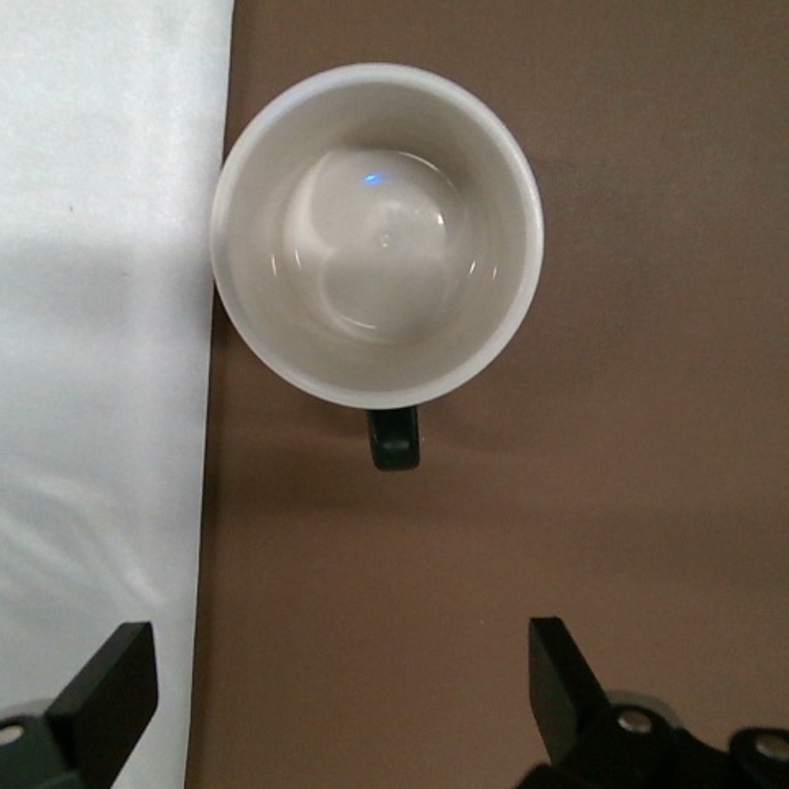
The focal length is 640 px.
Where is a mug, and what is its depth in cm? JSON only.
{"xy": [375, 222], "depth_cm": 25.9}
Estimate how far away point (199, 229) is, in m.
0.265
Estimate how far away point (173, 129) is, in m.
0.256
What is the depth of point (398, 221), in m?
0.258
